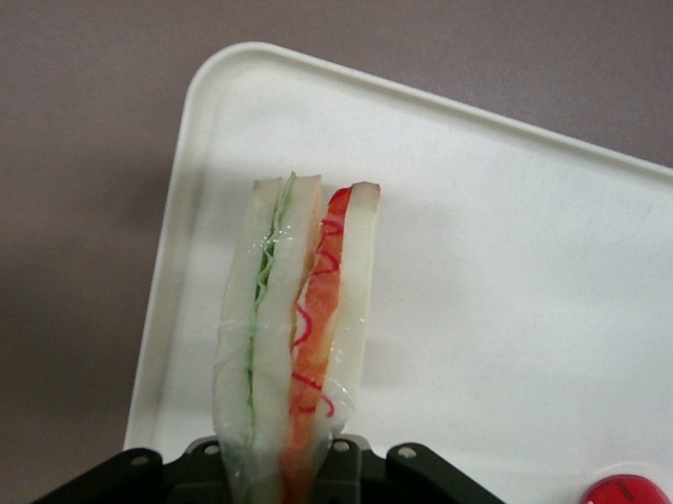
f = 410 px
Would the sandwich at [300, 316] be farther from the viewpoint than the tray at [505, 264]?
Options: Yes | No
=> No
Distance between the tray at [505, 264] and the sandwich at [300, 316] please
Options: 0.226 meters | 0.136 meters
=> 0.136 meters
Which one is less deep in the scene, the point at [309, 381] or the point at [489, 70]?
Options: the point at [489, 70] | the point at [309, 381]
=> the point at [309, 381]
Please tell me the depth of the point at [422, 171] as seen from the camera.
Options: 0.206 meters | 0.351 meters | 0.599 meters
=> 0.206 meters
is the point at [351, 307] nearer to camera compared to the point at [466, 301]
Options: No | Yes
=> Yes
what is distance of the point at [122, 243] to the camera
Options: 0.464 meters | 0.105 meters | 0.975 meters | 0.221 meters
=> 0.221 meters
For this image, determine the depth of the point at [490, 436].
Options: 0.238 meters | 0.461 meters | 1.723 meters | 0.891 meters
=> 0.238 meters
